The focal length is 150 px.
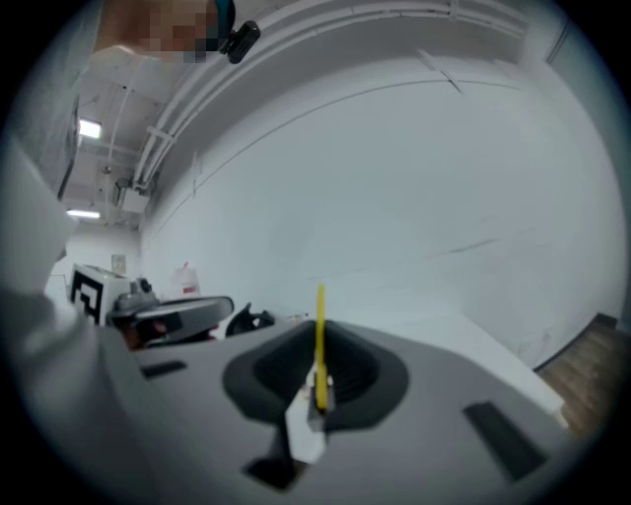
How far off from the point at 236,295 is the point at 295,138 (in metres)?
1.174

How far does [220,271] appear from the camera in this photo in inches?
42.22

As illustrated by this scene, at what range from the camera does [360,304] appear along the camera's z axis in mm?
702

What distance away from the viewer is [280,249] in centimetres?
85.7

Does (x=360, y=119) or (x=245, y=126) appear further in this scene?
(x=245, y=126)

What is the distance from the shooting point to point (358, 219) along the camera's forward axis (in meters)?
0.700

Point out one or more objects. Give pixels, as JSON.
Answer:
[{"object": "thin yellow strip", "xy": [319, 311]}]

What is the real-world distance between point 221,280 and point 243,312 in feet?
2.154

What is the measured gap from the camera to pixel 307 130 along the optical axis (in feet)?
2.587

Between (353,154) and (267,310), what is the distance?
3.482 ft

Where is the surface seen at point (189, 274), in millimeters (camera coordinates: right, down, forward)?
(-1242, 250, 1172)

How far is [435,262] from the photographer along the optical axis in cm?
57.0

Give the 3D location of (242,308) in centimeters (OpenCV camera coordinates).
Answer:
(-56.1, 44.1, 99.3)

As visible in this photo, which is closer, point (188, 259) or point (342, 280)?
point (342, 280)

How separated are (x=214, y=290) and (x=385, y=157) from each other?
1.565 meters

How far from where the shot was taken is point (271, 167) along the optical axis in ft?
2.883

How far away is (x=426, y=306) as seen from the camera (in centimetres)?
58.4

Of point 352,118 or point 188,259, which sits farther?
point 188,259
